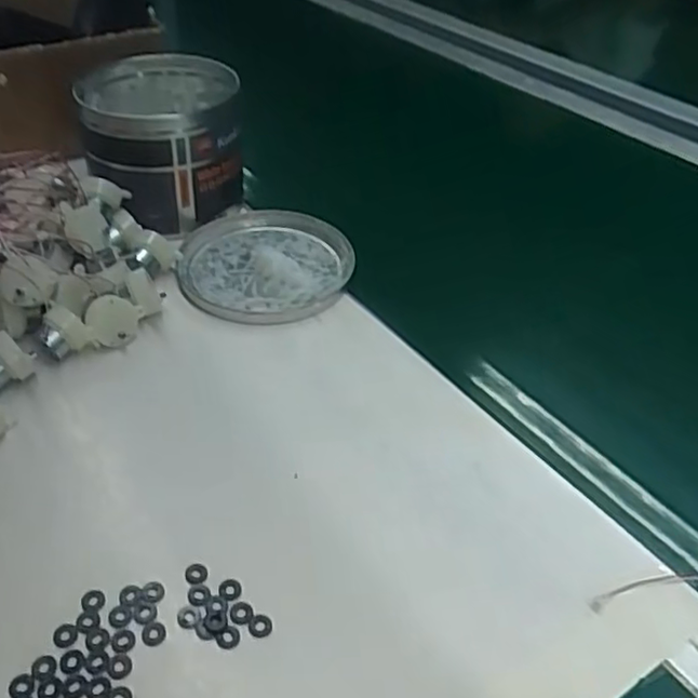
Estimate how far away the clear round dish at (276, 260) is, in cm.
52.7
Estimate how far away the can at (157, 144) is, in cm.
57.7
